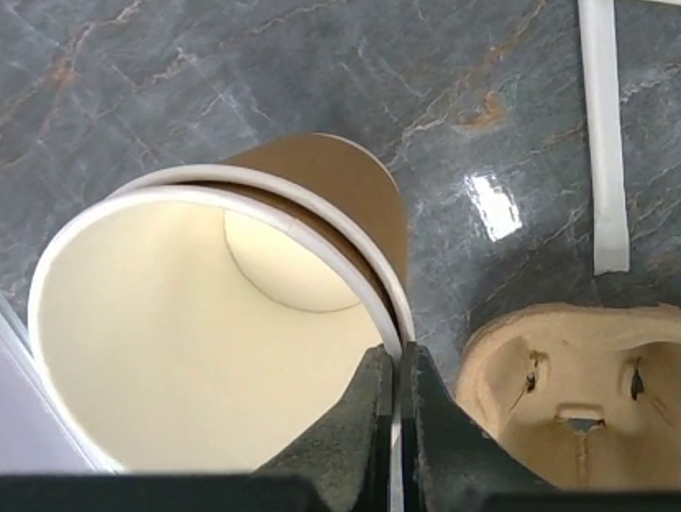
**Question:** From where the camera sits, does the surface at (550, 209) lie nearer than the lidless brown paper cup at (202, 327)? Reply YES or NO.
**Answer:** NO

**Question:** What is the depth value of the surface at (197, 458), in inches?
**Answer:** approx. 6.7 inches

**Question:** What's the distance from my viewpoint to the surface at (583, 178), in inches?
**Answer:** approx. 9.8 inches

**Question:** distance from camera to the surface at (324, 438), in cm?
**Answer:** approx. 9.0 centimetres

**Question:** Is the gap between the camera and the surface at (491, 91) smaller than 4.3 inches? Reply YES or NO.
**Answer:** NO

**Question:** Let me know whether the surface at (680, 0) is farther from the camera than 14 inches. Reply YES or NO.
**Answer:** NO

